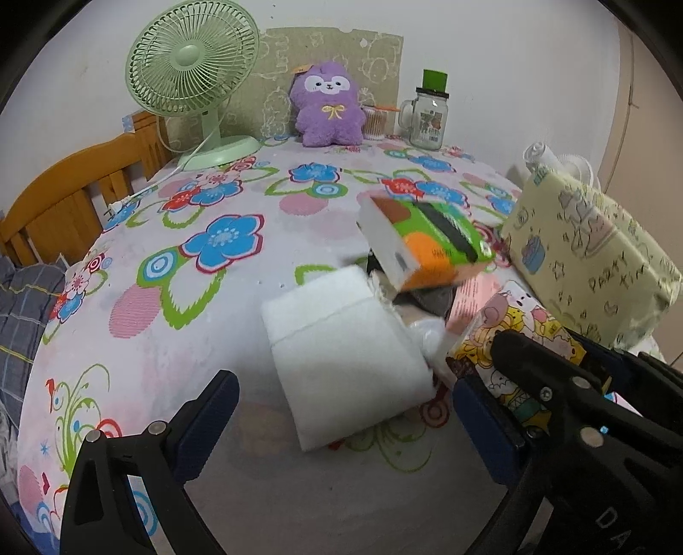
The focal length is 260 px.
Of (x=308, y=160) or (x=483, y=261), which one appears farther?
(x=308, y=160)

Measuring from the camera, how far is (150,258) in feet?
0.657

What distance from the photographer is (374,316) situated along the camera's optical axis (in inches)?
5.22

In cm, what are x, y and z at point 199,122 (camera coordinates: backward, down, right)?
(-43.5, -40.4, -33.4)

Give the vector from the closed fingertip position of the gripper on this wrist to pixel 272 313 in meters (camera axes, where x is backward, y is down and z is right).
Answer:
(-0.014, -0.026, -0.041)

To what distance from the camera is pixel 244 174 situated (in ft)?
1.098

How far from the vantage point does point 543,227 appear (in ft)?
0.543

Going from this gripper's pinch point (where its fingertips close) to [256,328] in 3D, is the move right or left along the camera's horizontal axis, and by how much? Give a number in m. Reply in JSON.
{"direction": "left", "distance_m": 0.054}

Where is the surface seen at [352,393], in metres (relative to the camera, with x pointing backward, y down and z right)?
(-0.114, 0.043, 0.004)

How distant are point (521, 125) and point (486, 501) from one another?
953mm

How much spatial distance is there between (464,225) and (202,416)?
6.55 inches

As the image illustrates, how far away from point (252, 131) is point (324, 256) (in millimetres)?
499

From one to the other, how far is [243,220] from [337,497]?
24.5cm

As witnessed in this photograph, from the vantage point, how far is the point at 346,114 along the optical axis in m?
0.408

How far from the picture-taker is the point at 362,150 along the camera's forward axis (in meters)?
0.428

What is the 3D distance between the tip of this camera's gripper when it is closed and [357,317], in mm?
26

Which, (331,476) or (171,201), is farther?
(171,201)

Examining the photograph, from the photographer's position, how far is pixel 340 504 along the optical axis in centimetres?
9.2

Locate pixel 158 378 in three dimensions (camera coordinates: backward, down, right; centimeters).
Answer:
(-12.6, 4.9, -11.4)

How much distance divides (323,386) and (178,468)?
0.075 m

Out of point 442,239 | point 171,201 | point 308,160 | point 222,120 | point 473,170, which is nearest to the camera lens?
point 442,239

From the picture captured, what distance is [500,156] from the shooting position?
2.126 feet

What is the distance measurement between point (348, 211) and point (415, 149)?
33.7 cm

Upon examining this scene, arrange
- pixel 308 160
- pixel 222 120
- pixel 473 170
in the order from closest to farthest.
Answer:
1. pixel 308 160
2. pixel 473 170
3. pixel 222 120

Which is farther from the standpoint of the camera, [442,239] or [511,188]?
[511,188]

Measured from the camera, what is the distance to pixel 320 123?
40.6 centimetres

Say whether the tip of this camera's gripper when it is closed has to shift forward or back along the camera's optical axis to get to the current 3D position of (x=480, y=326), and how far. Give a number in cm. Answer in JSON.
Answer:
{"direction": "back", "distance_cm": 2.4}
